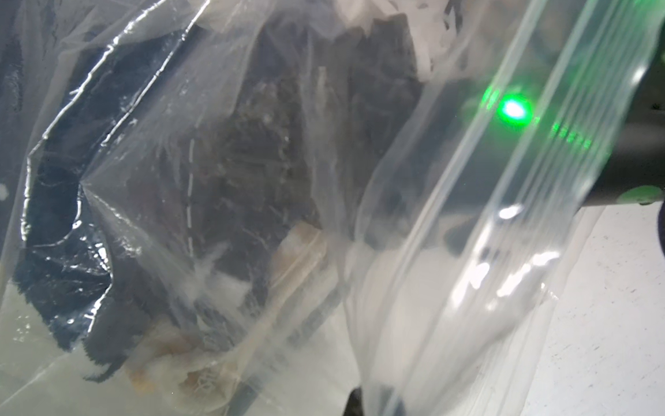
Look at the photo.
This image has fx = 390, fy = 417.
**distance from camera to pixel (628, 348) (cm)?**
26.4 cm.

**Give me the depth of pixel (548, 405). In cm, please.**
25.2 cm.

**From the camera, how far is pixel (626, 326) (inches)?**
10.6 in.

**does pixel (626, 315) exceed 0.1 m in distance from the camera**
Yes.

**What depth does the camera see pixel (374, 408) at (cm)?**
8.5 cm.

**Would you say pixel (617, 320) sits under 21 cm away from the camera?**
No.

